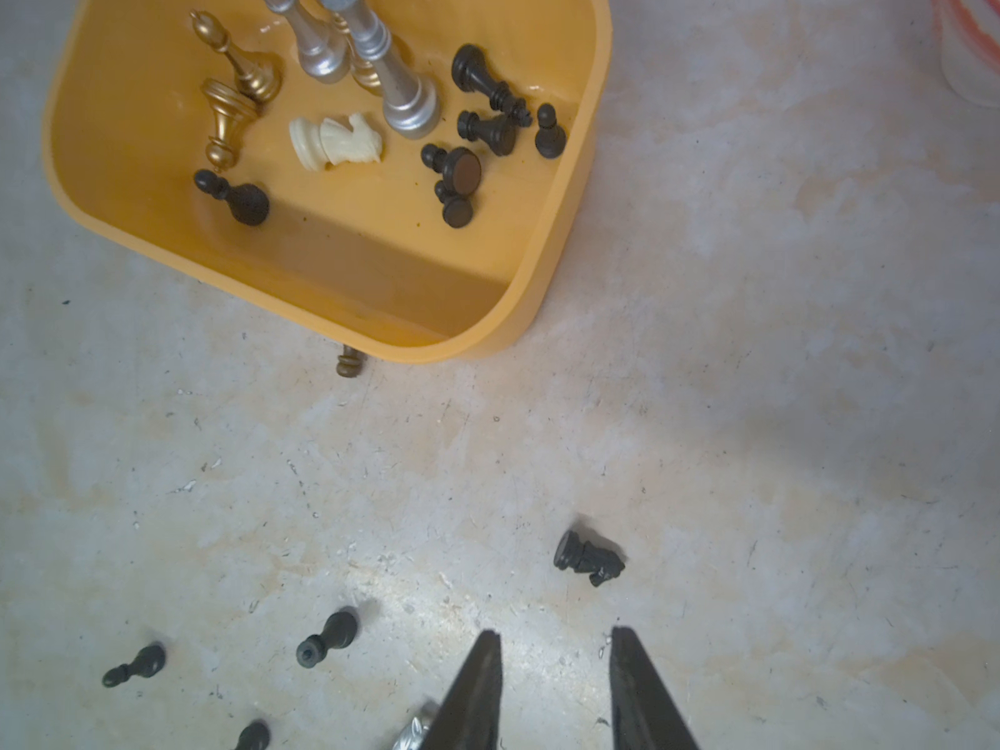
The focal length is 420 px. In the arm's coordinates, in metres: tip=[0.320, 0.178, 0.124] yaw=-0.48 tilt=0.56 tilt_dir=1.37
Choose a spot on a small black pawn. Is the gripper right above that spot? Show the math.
Small black pawn: pixel (246, 199)
Spot straight below the gripper: (600, 523)
Offset right in the picture ≈ -0.192 m
Offset up in the picture ≈ 0.159 m
Picture right, in the arm's axes = (cos(yaw), sin(yaw)) = (cos(-0.48), sin(-0.48)) = (0.887, -0.462)
Picture up, in the arm's axes = (-sin(yaw), cos(yaw)) = (0.462, 0.887)
Move = offset right · picture right + offset up · picture up = -0.192 · (0.887, -0.462) + 0.159 · (0.462, 0.887) = (-0.097, 0.230) m
Goal = tip + move = (0.320, 0.178) + (-0.097, 0.230) = (0.223, 0.408) m
Distance to move = √((-0.097)² + 0.230²) = 0.250 m
Lined up (within 0.02 m)? 0.250 ≥ 0.02, so no
